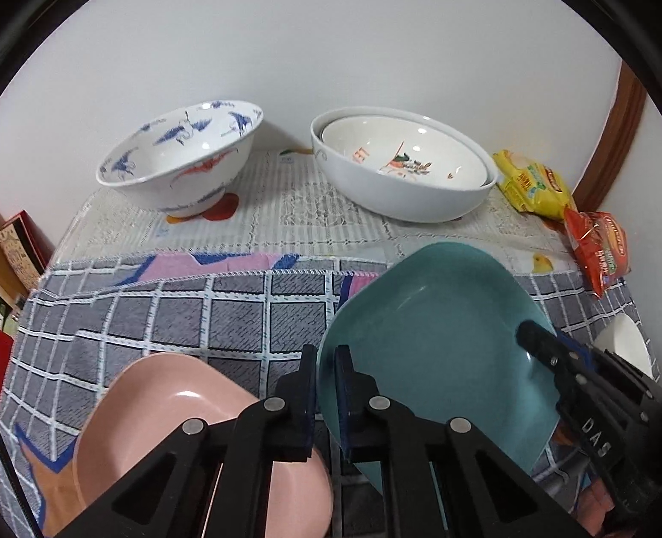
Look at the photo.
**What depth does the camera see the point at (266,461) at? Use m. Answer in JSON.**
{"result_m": 0.054}

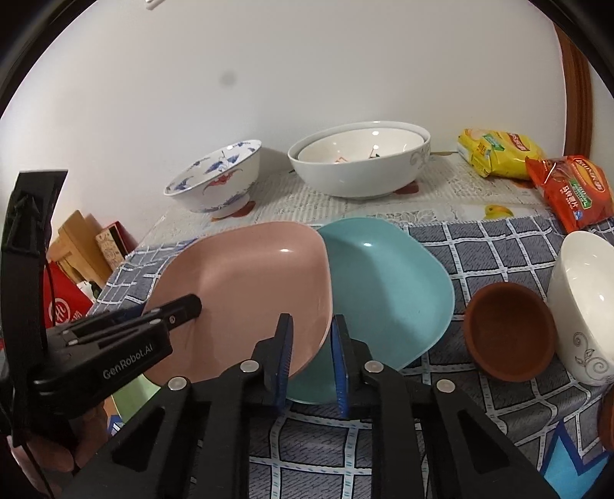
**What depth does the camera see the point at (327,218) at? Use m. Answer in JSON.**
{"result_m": 0.275}

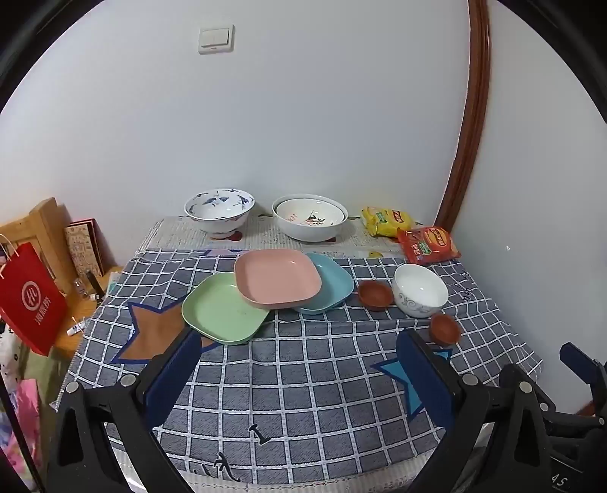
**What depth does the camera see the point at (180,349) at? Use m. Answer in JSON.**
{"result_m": 0.084}

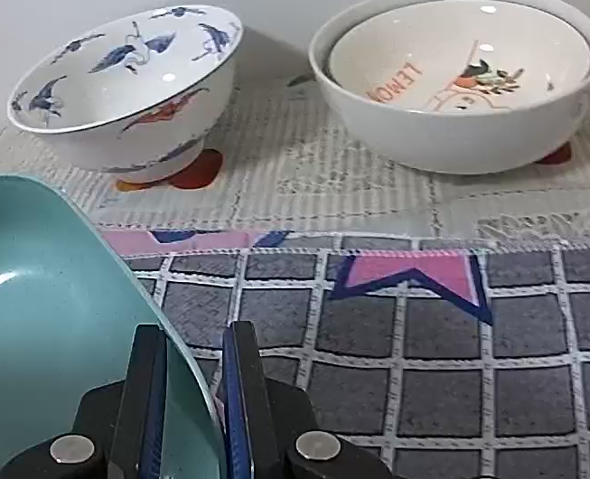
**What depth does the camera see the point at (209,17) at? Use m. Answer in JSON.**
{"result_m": 0.407}

